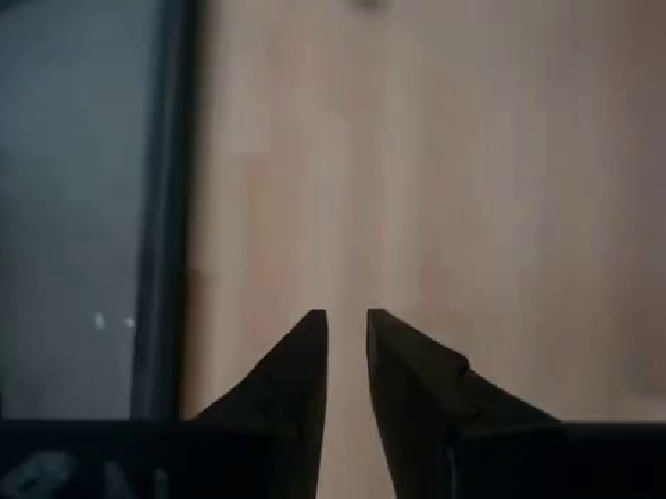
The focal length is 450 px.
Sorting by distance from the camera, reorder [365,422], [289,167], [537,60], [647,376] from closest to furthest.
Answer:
[647,376]
[537,60]
[365,422]
[289,167]

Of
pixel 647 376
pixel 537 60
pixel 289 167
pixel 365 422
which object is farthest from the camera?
pixel 289 167

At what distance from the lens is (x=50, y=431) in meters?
0.032

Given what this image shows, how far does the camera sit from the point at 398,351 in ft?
0.266

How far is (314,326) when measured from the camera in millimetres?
92

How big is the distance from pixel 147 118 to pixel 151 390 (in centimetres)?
19.0

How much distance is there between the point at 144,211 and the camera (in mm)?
314

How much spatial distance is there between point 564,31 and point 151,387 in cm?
30.9

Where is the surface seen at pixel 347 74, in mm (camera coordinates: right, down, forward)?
(8, -101, 259)

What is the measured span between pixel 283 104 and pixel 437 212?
12.0cm

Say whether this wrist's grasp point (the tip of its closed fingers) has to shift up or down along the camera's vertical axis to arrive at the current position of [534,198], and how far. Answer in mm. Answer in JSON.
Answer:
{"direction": "up", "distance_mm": 43}

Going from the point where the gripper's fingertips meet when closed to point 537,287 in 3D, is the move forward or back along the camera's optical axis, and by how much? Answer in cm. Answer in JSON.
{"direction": "forward", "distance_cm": 9.8}

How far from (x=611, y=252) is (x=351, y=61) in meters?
0.166

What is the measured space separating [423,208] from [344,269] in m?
0.055

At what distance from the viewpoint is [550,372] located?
0.204m

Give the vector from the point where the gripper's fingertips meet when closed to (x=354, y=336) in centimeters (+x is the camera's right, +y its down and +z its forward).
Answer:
(0.6, 2.8, 13.9)

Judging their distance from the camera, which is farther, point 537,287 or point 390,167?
point 390,167

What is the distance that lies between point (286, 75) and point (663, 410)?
256 millimetres

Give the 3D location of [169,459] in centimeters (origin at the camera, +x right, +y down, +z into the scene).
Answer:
(-1.2, 1.6, 3.3)

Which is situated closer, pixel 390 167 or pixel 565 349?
pixel 565 349

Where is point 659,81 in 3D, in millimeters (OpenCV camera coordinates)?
(135, -70, 190)

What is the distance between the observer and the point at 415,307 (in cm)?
23.4

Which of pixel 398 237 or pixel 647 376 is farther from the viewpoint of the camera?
pixel 398 237

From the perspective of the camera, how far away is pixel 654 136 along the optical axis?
0.190m

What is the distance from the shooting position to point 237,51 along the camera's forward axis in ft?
0.982

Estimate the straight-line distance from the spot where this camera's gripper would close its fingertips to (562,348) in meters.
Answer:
0.135

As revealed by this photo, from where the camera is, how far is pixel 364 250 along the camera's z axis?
0.249m
